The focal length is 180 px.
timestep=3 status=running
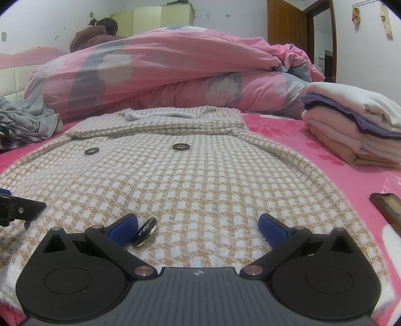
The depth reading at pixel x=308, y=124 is 49 centimetres.
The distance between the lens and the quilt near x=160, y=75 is 56 centimetres.
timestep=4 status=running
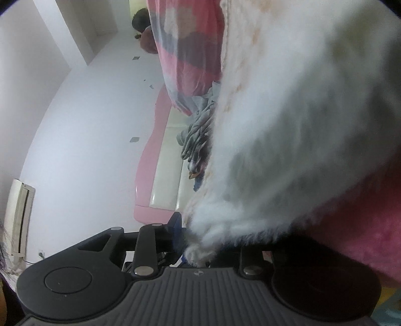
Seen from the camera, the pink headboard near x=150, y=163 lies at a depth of 136 centimetres.
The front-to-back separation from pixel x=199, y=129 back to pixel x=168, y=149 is 81 centimetres.
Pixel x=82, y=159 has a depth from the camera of 148 centimetres.
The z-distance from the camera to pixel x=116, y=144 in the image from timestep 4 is 148 centimetres.
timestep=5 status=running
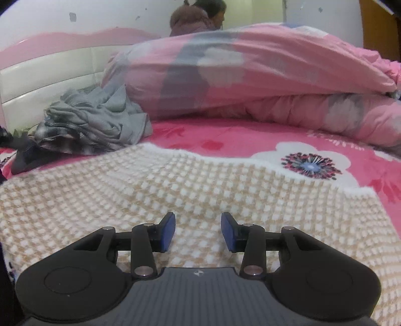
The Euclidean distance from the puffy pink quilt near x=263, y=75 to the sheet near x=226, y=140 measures 20 centimetres.
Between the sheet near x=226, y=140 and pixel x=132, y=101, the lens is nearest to the sheet near x=226, y=140.
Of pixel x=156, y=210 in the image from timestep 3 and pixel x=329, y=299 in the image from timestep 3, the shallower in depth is pixel x=329, y=299 in the image from timestep 3.
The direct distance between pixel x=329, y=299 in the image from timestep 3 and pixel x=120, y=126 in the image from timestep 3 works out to 40 centimetres.
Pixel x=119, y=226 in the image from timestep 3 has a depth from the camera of 10 centimetres.
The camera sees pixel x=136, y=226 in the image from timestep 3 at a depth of 12 centimetres.
